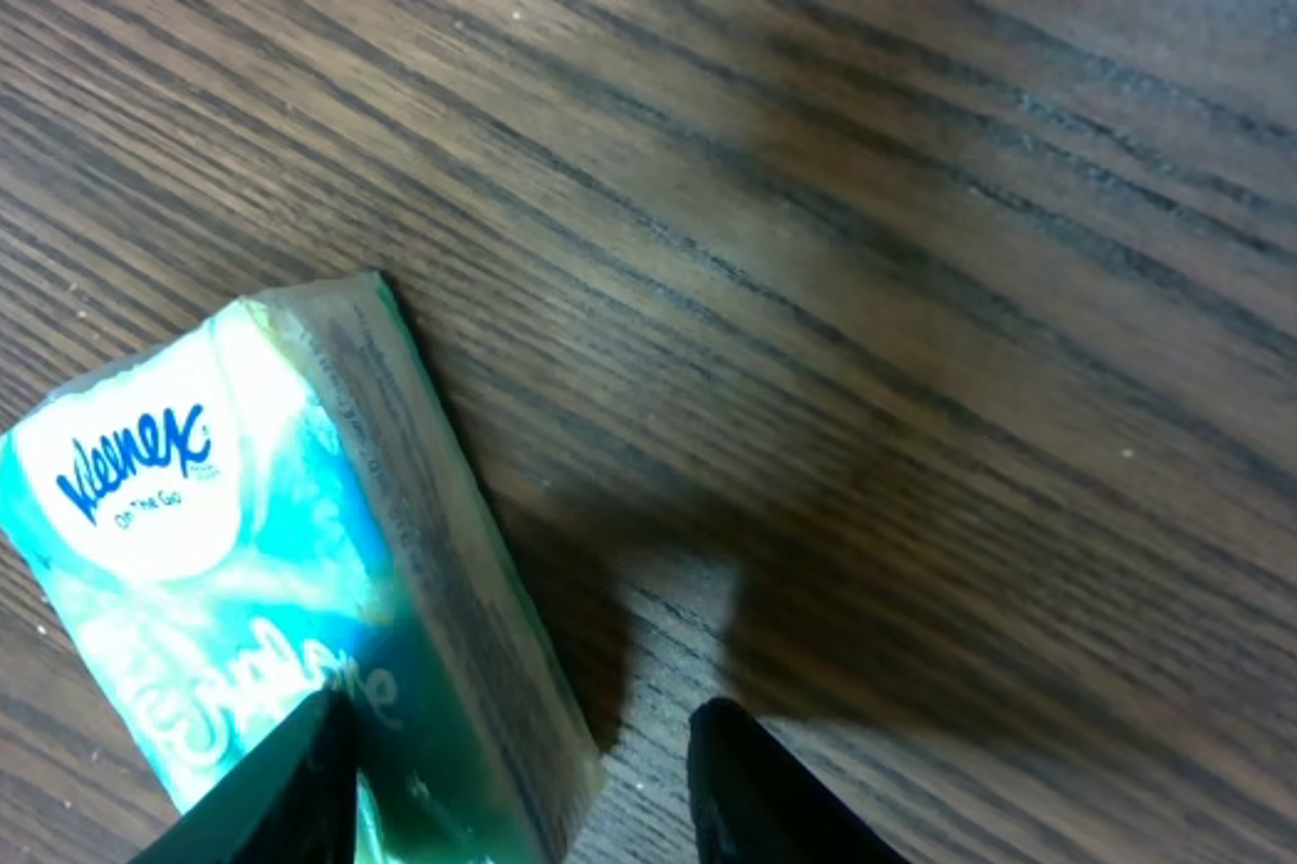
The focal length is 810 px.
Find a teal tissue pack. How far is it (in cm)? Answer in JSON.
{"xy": [246, 523], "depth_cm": 8.8}
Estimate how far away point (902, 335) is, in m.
0.08
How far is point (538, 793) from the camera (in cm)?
9.4
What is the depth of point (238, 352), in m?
0.08
